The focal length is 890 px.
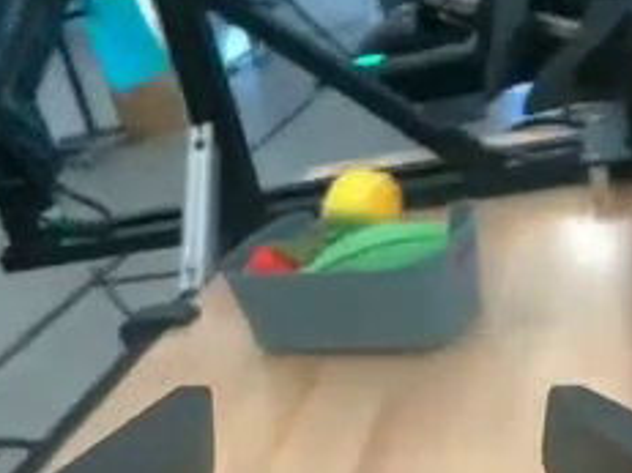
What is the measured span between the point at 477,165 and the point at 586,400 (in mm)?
658

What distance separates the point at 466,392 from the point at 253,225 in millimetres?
380

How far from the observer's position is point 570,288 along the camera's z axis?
54.5 cm

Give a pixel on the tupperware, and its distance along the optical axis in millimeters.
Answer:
[357, 302], 515 millimeters

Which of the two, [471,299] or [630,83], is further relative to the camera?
[471,299]

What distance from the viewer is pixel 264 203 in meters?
0.812

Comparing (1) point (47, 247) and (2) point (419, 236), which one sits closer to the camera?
(2) point (419, 236)

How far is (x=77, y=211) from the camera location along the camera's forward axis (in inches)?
36.28

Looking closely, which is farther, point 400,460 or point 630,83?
point 630,83

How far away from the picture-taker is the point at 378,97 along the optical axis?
2.478ft

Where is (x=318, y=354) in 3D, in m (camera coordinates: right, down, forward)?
(0.002, 0.074, 0.553)

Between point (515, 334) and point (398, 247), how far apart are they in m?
0.084

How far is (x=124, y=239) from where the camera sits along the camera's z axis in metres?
0.862

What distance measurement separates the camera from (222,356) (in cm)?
58.6

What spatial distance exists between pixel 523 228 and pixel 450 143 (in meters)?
0.125

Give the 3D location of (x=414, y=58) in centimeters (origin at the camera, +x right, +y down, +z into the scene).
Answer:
(11.6, -20.9, 105.7)

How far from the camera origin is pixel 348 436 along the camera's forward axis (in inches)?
17.90

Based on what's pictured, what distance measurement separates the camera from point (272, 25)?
2.438ft
